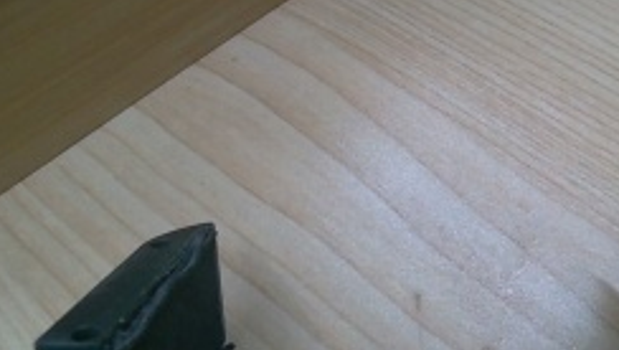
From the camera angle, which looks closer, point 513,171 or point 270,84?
point 513,171

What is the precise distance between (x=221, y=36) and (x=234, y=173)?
0.040 meters

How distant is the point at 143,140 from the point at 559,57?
0.100 m

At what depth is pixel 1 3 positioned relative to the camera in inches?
4.13

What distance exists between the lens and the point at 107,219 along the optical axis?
12.0 centimetres

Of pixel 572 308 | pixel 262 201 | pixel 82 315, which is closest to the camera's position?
pixel 82 315

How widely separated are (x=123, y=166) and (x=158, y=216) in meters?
0.016

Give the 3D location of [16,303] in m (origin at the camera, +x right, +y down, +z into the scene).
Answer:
(-0.055, 0.025, 0.112)

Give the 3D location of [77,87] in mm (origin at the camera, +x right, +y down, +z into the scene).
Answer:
(-48, -18, 124)

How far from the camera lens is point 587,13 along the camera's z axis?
137 mm

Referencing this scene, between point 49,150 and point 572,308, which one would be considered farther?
point 49,150

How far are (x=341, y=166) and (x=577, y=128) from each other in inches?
2.12

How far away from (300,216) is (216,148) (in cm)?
2.6

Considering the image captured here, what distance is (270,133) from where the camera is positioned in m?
0.127

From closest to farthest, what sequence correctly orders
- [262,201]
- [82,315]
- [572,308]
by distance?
1. [82,315]
2. [572,308]
3. [262,201]

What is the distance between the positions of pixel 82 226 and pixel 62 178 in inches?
0.55

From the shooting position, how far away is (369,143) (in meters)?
0.123

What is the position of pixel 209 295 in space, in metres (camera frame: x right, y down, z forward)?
(-0.015, 0.018, 0.085)

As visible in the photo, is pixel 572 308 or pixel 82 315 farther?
pixel 572 308

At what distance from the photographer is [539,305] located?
98 mm

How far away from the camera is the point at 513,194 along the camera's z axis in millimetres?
111

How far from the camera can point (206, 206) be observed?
0.119 meters

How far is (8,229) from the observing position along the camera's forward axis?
0.398 feet
